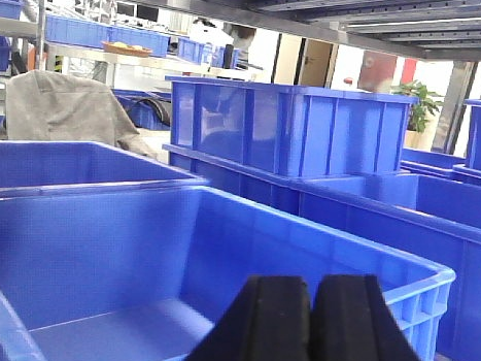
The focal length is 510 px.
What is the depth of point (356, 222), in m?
0.732
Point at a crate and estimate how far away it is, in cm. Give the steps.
Position in the image: (290, 131)
Endpoints: (283, 175), (291, 85)
Size in the image = √((291 - 283)² + (175 - 85)²) = 90 px
Actual size ≈ 15.1 cm
Distance = focal length · actual size / size in the image = 510 · 15.1 / 90 = 85.6 cm
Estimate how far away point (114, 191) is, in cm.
62.3
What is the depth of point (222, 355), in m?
0.087
